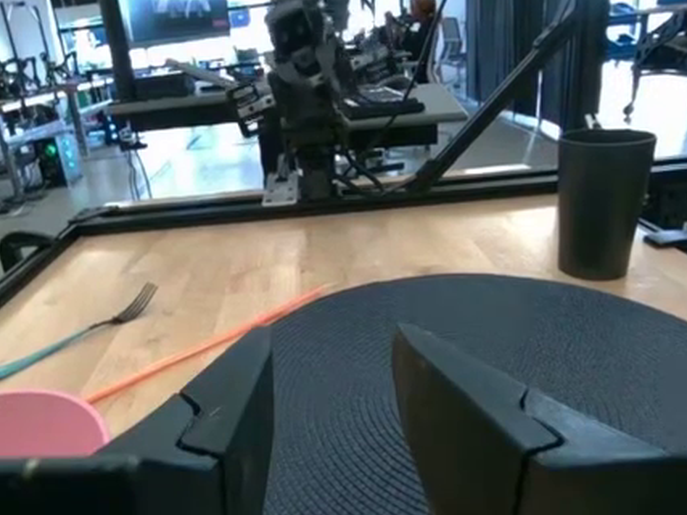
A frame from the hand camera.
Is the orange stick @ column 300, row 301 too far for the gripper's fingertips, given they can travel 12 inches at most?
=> yes
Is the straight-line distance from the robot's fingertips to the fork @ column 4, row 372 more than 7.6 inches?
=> yes
